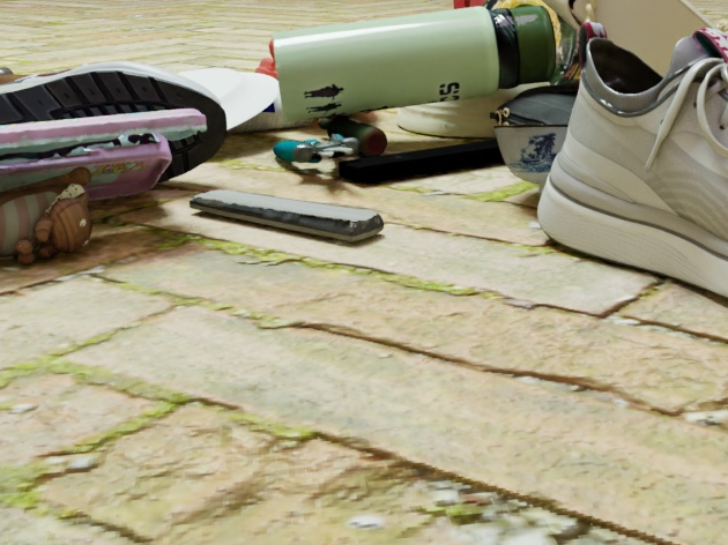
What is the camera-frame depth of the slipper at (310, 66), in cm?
104.7
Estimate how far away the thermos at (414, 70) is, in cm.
88.2
